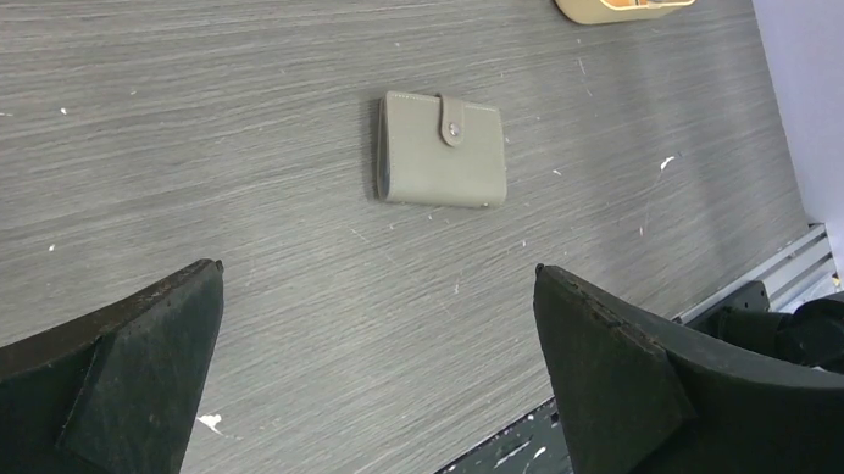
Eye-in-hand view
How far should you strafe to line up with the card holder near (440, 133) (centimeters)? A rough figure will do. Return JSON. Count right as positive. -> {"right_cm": 4}
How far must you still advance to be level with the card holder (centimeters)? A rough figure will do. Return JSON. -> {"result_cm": 20}
